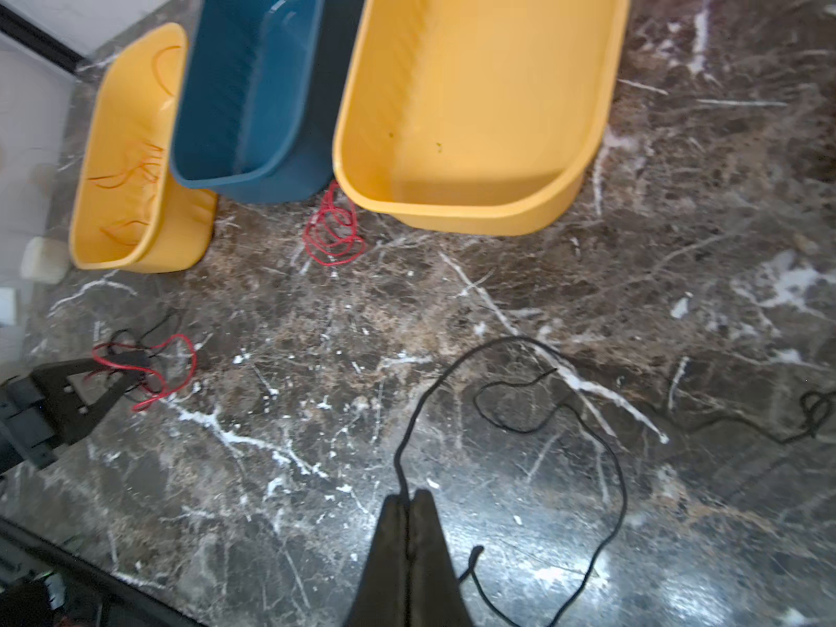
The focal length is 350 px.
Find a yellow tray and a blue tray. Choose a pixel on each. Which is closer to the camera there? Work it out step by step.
Yellow tray: at (477, 96), depth: about 26.5 cm
Blue tray: at (265, 79), depth: about 38.2 cm
Depths: 26.5 < 38.2
Closer: yellow tray
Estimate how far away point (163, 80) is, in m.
0.428
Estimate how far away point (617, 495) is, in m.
0.194
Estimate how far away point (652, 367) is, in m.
0.196
